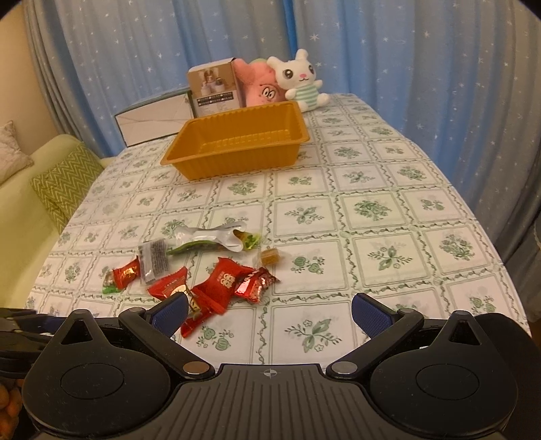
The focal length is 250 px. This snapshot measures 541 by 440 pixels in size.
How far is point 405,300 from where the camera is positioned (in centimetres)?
23.8

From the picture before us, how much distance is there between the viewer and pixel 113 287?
30.6 cm

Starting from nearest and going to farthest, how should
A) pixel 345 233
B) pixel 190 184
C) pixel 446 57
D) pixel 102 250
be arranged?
pixel 345 233, pixel 102 250, pixel 190 184, pixel 446 57

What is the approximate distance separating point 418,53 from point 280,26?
1.617 ft

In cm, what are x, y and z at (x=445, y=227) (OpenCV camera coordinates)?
(24.5, -0.9, 29.3)

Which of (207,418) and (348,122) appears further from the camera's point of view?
(348,122)

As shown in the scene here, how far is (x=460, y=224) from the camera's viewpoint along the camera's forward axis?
0.290 meters

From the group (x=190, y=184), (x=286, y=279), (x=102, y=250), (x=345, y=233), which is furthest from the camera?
(x=190, y=184)

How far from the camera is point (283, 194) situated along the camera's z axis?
401mm

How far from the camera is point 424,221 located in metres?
0.310

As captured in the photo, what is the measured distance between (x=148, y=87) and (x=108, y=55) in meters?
0.342

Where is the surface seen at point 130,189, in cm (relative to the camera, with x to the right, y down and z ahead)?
(-32.3, -10.3, 51.4)

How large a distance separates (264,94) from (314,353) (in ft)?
2.170

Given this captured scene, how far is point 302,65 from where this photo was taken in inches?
22.83

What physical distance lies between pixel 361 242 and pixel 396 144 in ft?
1.002

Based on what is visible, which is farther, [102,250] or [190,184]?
[190,184]

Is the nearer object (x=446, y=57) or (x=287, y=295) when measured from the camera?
(x=287, y=295)

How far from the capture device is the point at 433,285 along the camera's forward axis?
9.50 inches

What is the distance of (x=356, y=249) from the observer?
0.299 m

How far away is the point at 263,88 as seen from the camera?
63.7 cm

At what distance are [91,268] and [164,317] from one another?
0.365m

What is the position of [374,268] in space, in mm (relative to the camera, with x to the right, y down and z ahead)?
(122, 40, 275)

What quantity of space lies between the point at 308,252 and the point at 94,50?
1490mm
